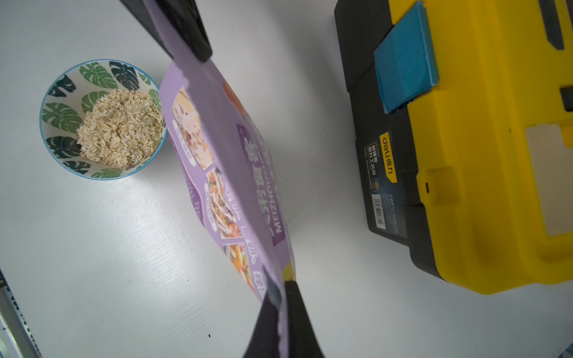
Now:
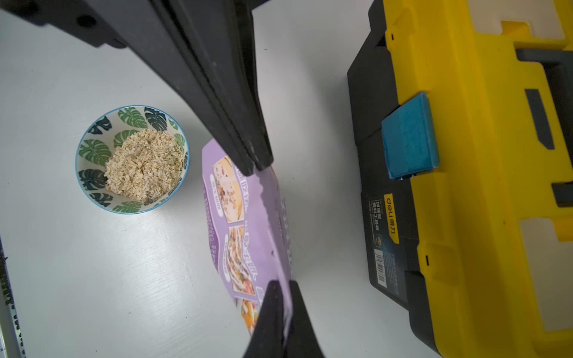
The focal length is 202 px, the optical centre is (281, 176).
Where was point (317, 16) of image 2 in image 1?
out of view
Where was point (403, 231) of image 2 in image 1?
[400, 166]
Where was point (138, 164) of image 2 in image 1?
[112, 127]
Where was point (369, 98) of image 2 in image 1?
[359, 32]
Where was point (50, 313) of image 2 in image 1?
[47, 290]
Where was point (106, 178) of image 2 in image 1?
[79, 146]
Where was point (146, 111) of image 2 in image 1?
[112, 66]
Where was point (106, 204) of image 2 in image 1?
[83, 171]
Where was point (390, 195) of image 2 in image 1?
[386, 134]
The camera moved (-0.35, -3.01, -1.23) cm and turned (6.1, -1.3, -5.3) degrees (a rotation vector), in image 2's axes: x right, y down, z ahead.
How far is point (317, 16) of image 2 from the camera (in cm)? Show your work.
Match in image 1: out of view, so can't triangulate
Depth ≈ 36.8 cm
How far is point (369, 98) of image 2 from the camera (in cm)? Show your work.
Match in image 1: (359, 32)
Lens distortion: small, but non-square pixels can throw off triangulation
Depth ≈ 27.5 cm
